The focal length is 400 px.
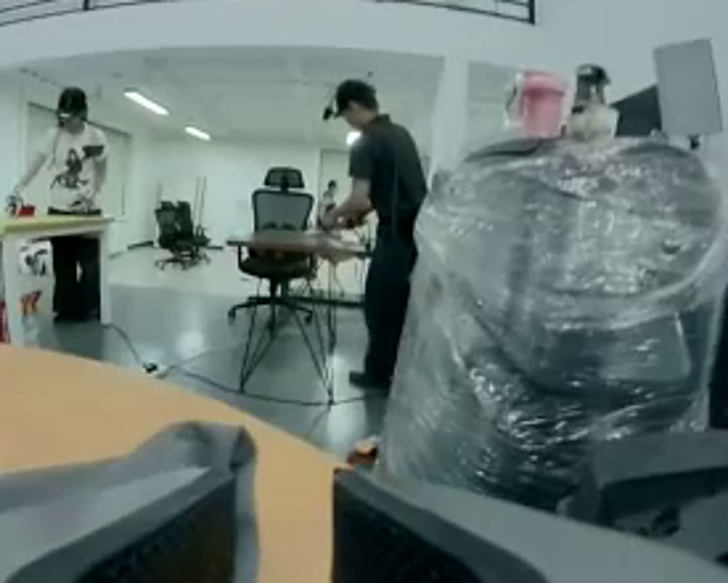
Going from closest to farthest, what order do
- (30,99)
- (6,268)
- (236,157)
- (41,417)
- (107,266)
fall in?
(41,417) < (6,268) < (107,266) < (30,99) < (236,157)

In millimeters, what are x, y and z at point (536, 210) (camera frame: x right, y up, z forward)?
(290, 131, 659)

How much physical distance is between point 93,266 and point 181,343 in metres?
0.83

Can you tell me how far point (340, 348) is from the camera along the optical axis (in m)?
2.64

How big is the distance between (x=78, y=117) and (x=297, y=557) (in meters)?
2.87

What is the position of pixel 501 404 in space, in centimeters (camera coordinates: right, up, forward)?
(23.3, -18.6, 66.2)

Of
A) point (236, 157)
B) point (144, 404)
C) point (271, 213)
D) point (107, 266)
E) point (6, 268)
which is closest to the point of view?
point (144, 404)

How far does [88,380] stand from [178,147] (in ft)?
23.93

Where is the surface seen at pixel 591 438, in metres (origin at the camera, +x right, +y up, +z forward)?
(0.375, -0.235, 0.615)

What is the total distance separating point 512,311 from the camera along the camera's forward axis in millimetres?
699

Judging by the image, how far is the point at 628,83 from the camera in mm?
2273

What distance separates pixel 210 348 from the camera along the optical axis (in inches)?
90.72

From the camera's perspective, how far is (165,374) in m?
1.86

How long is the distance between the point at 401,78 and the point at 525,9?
56.74 inches

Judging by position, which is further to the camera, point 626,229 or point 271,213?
point 271,213

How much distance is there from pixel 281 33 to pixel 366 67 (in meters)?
0.93

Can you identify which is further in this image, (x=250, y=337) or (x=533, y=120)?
(x=250, y=337)

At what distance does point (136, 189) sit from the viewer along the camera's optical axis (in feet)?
21.07

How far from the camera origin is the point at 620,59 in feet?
7.62

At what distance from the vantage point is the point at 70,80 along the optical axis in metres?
3.73

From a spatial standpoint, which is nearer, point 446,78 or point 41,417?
point 41,417

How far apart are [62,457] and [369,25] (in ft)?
12.78

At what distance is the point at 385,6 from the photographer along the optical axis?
10.412 feet
